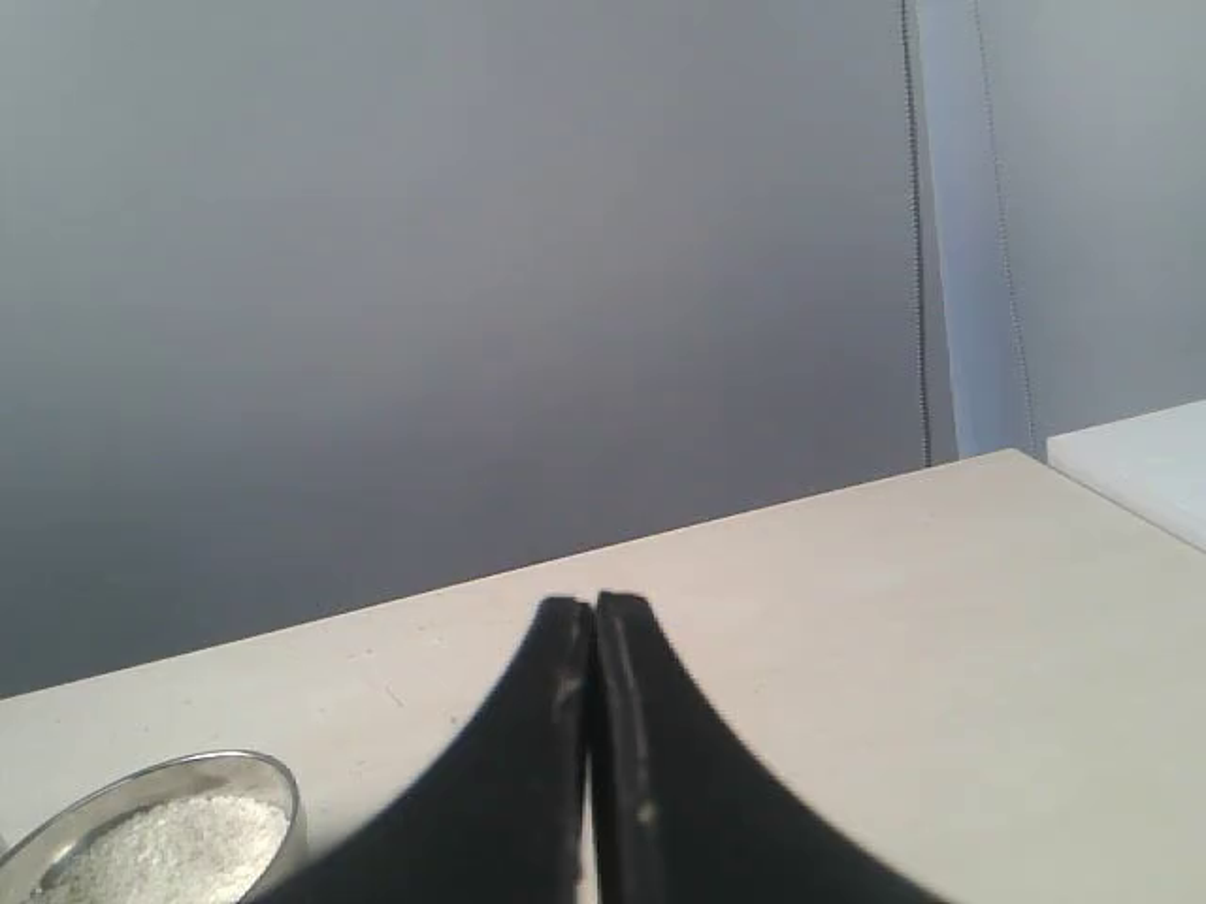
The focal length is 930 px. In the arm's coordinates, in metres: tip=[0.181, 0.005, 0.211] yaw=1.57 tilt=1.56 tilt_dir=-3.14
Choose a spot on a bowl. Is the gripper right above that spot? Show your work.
Bowl: pixel (159, 831)
Where the gripper would land: below the image
Error right in the image ≈ -0.258 m
Error up in the image ≈ 0.241 m
Image right, in the arm's axes = (cos(yaw), sin(yaw)) = (cos(1.57), sin(1.57)) = (0.001, 1.000)
Image up, in the arm's axes = (-sin(yaw), cos(yaw)) = (-1.000, 0.001)
Move = error right * image right + error up * image up = -0.258 * (0.001, 1.000) + 0.241 * (-1.000, 0.001) = (-0.241, -0.258) m
Target = tip + move = (0.181, 0.005) + (-0.241, -0.258) = (-0.060, -0.253) m
Length of the move = sqrt((-0.241)^2 + (-0.258)^2) = 0.353 m
Lined up (within 0.02 m)? 0.353 >= 0.02, so no
